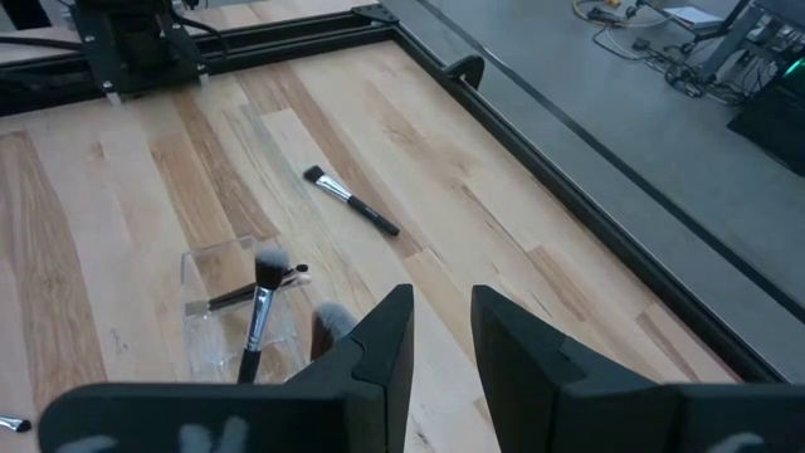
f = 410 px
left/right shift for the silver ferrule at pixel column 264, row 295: 3.9 inches left
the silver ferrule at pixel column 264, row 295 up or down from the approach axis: down
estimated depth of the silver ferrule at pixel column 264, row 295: 10.2 inches
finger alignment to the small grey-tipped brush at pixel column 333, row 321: 2.0 inches left, then 2.9 inches down
